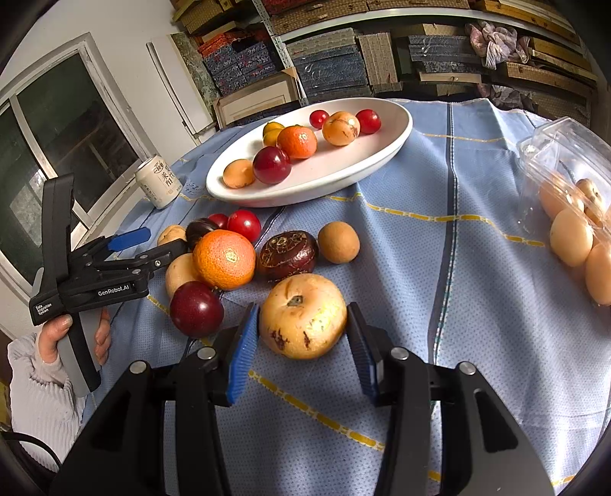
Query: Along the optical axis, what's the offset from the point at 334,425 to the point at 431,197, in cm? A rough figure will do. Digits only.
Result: 7
